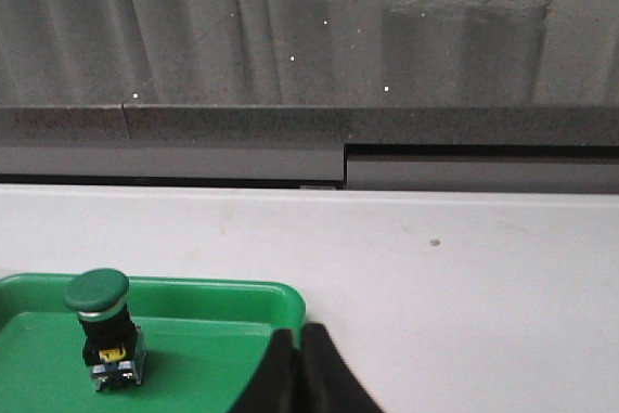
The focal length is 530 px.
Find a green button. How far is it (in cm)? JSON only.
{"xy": [95, 291], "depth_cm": 32.2}
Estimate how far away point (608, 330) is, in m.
0.39
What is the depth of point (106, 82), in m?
0.61
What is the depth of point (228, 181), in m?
0.60
